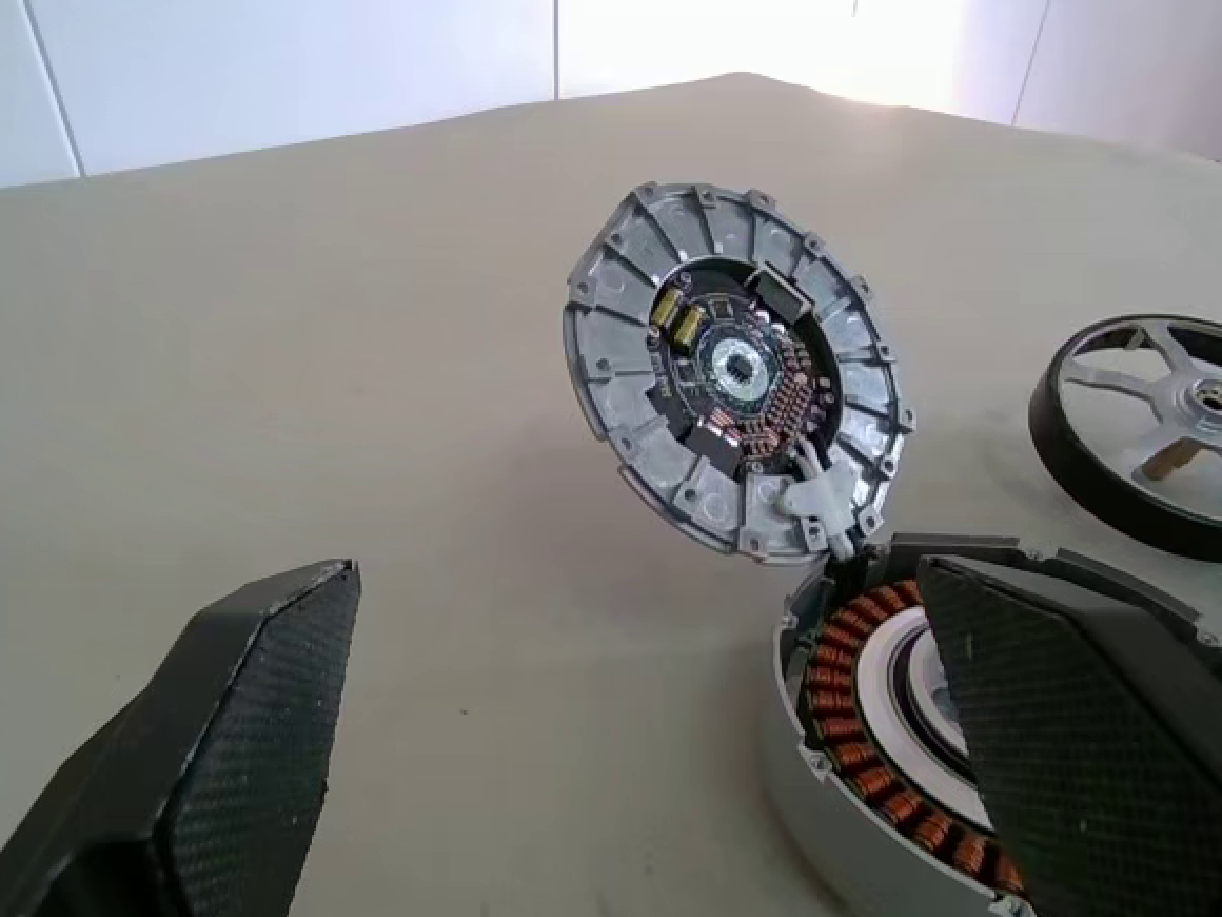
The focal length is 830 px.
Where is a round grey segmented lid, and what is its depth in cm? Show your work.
Location: (732, 359)
Opposite edges: (598, 234), (881, 517)
Size in pixels = sqrt((881 - 598)^2 + (517 - 234)^2) = 400 px
Actual size: about 7.9 cm
Depth = focal length * actual size / size in pixels = 830 * 7.9 / 400 = 16.4 cm
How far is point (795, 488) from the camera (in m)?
0.161
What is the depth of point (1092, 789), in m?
0.069
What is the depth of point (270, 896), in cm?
7.2
